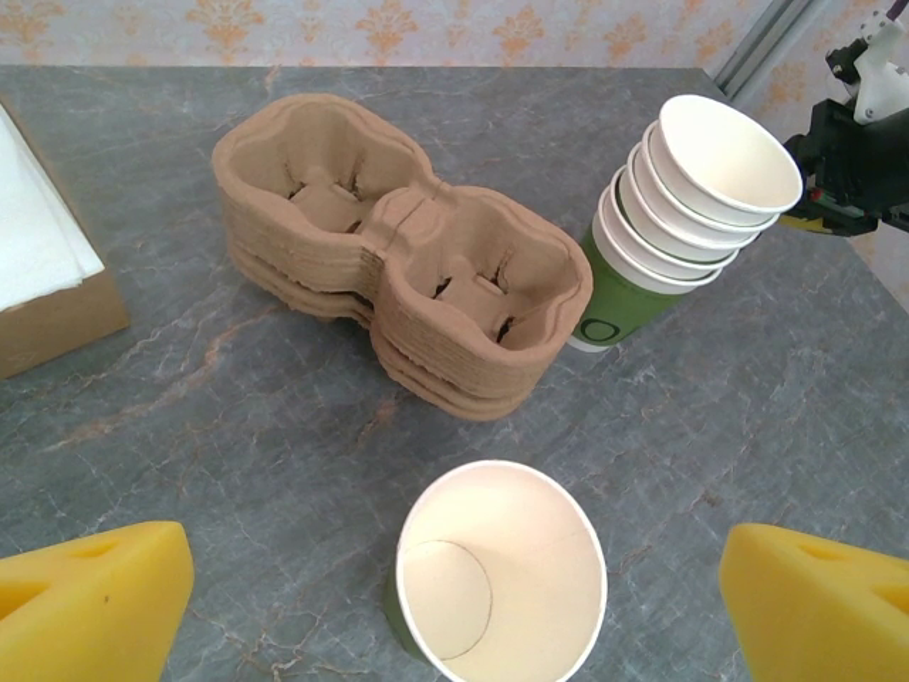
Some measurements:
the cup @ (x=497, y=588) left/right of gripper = Right
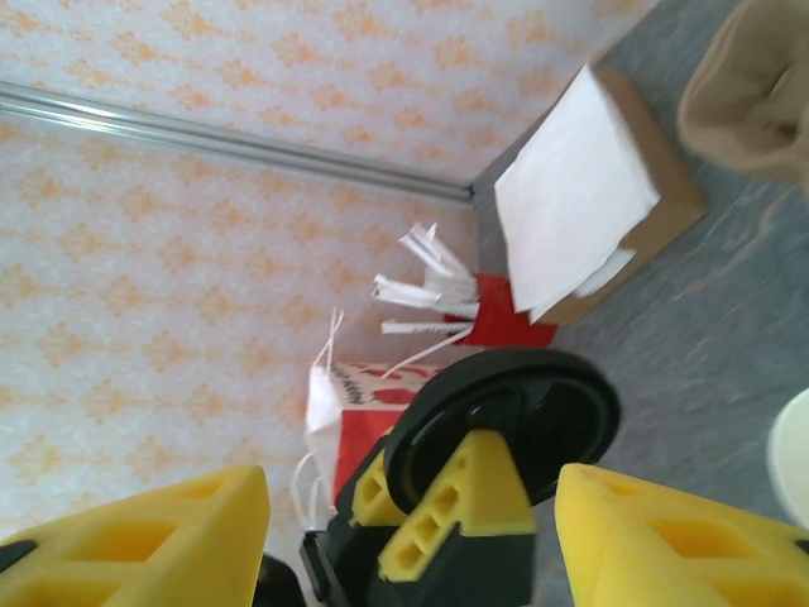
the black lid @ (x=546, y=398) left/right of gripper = Right
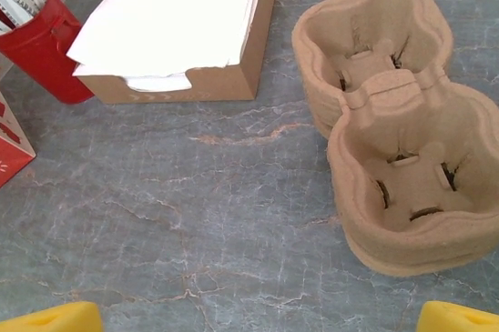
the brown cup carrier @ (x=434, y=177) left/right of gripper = Right
